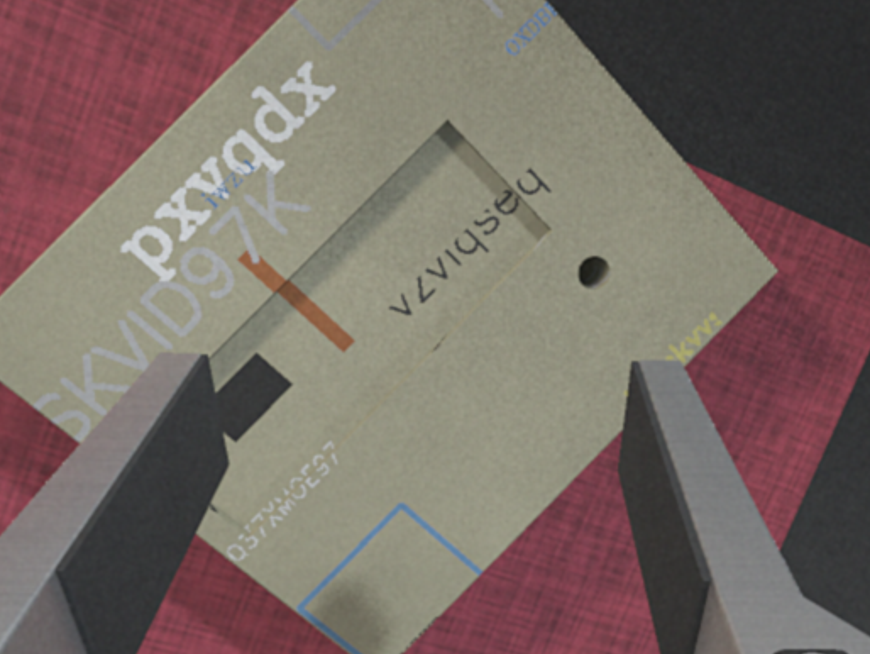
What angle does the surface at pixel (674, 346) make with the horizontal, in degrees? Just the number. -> 0
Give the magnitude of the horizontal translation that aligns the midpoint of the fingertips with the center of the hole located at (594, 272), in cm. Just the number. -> 4.8
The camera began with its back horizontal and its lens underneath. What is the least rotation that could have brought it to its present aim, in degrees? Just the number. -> 13
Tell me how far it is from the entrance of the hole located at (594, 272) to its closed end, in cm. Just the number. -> 1.4
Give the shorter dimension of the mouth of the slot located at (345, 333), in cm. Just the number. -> 3.5
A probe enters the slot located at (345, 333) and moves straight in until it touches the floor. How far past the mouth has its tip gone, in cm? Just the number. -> 0.3
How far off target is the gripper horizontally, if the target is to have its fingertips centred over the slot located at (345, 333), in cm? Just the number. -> 1.3
